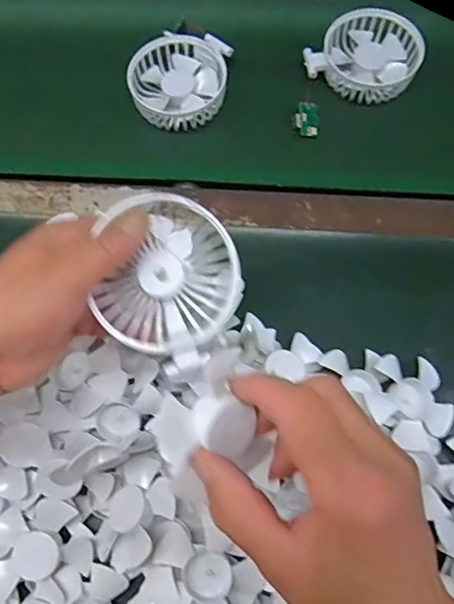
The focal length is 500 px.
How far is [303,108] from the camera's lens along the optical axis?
47.4 cm

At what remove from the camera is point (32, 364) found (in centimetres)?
27.1

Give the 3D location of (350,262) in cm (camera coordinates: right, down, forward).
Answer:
(10.5, -3.4, 43.1)

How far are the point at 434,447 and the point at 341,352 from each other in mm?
99

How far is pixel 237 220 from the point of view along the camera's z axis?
1.454ft

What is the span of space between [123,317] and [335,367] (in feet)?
0.56

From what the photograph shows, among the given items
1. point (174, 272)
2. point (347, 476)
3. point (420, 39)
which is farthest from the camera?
point (420, 39)

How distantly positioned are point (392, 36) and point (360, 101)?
74 millimetres

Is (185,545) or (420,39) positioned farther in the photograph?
(420,39)

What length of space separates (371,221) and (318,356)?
13.7 cm

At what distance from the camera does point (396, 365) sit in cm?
38.5

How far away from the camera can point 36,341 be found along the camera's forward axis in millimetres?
258

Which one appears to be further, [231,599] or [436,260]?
[436,260]

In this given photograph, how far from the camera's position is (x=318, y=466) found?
0.608ft

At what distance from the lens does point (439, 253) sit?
16.48 inches

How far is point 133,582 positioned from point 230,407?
192 mm

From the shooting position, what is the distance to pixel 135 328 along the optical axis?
318 millimetres

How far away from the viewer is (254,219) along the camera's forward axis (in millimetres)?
445

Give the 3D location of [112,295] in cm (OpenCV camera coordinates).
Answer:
(-7.3, -0.4, 31.8)

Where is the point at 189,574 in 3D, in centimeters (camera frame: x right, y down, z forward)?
(-2.5, 18.1, 32.2)

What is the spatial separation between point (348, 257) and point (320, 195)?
6.8 cm

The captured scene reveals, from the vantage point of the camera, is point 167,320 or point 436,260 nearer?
point 167,320

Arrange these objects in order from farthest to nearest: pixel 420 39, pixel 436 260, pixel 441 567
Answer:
1. pixel 420 39
2. pixel 436 260
3. pixel 441 567
